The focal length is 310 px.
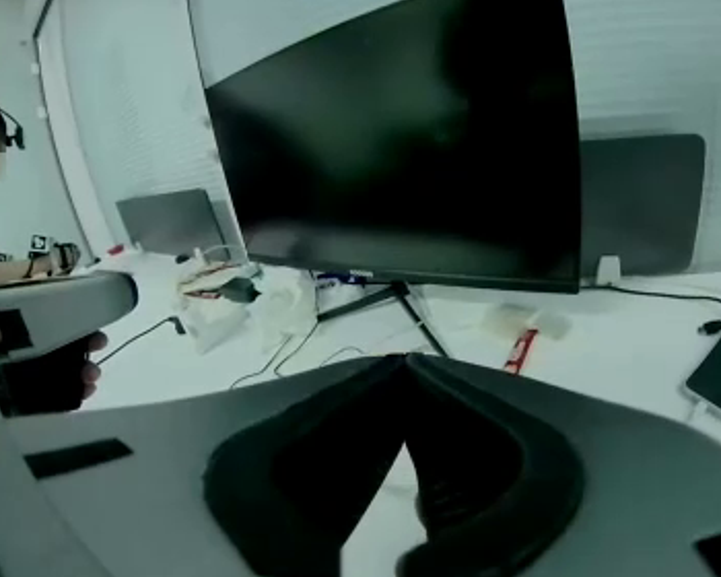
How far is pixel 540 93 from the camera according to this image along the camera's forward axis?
8.89 inches

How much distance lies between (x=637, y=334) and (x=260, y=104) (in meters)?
0.672

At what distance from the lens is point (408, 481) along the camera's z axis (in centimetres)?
31.8

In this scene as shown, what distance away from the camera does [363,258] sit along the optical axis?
18.63 inches

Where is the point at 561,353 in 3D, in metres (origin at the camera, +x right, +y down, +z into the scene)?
(0.265, 0.101, 0.378)

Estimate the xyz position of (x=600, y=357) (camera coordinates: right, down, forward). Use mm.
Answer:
(307, 109, 348)

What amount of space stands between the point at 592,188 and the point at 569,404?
0.458m

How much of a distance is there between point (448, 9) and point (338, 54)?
0.154 meters

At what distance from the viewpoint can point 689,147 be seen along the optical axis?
261mm

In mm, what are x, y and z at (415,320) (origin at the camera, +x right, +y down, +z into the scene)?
(89, 55, 522)

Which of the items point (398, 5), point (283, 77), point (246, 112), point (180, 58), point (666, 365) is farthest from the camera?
point (180, 58)

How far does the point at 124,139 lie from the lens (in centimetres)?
99.8

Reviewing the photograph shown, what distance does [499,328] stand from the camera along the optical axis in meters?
0.454

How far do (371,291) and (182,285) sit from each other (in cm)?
63.0

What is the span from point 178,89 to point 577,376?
43.44 inches

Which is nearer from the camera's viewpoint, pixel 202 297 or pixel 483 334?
pixel 483 334

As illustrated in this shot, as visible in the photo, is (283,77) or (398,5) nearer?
(398,5)

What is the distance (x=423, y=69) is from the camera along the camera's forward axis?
0.902ft

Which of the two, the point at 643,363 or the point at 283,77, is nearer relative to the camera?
the point at 643,363

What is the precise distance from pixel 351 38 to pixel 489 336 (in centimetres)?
45.8

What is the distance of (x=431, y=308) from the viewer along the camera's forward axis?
1.727 ft

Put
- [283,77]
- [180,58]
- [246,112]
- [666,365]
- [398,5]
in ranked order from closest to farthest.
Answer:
[398,5] → [666,365] → [283,77] → [246,112] → [180,58]

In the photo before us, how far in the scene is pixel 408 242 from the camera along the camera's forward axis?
1.345ft
